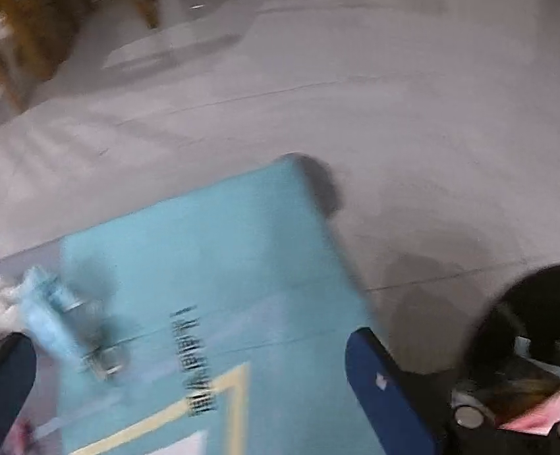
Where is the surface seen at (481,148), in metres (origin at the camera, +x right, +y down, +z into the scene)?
(0.473, -0.175, 0.842)

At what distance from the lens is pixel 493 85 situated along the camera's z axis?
0.98 m

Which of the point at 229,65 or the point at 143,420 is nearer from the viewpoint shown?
the point at 143,420

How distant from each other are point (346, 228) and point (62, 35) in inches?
60.39

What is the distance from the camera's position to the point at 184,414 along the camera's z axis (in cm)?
26.7

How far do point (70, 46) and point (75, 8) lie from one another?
1.139 ft

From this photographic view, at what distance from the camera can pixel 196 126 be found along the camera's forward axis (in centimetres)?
99.9

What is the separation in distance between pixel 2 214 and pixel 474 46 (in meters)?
1.51

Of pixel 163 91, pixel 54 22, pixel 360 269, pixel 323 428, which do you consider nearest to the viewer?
pixel 323 428

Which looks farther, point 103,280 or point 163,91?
point 163,91

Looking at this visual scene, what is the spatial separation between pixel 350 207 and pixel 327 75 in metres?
0.48

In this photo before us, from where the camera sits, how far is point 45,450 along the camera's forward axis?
0.812 feet

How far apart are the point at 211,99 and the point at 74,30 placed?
1172mm

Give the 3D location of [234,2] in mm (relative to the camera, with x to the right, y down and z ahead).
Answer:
(-153, -944, 1513)

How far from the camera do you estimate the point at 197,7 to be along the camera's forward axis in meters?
1.54

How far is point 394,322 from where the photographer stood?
632 mm

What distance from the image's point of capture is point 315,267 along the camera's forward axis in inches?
13.00

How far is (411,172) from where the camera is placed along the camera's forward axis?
0.82 m

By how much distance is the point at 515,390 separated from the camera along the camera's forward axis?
11.43 inches

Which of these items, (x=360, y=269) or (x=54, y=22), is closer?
(x=360, y=269)

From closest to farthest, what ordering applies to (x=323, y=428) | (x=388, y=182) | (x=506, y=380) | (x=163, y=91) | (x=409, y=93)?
(x=323, y=428) < (x=506, y=380) < (x=388, y=182) < (x=409, y=93) < (x=163, y=91)

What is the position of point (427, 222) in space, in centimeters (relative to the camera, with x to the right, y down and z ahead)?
(28.4, -0.8, 74.2)

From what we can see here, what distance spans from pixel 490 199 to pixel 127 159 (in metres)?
0.85
